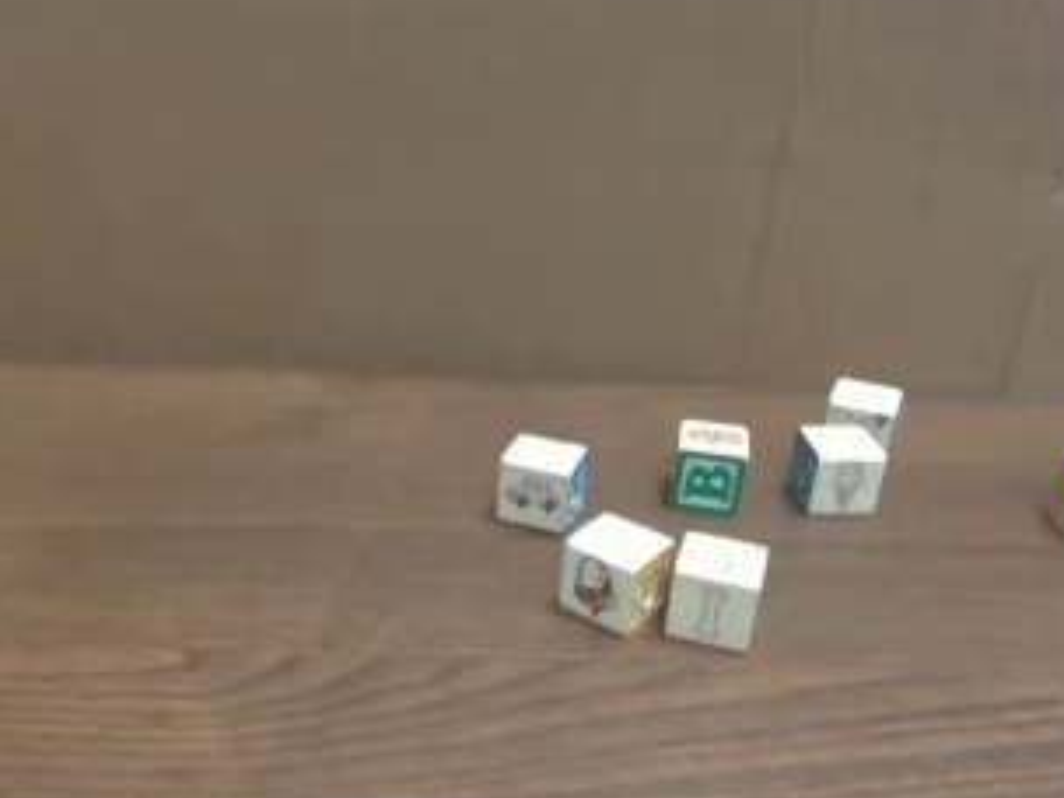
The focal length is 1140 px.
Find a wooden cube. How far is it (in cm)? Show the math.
Pixel: (617, 565)
Endpoints: (565, 553), (665, 593)
Size in pixels = sqrt((665 - 565)**2 + (593 - 553)**2) = 108 px
Actual size ~ 3.9 cm
Distance from the camera = focal length * actual size / size in pixels = 1140 * 3.9 / 108 = 41.2 cm
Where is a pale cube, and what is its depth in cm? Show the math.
Pixel: (719, 565)
Endpoints: (704, 640), (726, 541)
Size in pixels = sqrt((726 - 704)**2 + (640 - 541)**2) = 101 px
Actual size ~ 3.6 cm
Distance from the camera = focal length * actual size / size in pixels = 1140 * 3.6 / 101 = 40.6 cm
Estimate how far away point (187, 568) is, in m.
0.446
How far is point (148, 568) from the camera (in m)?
0.445
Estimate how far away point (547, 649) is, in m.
0.409
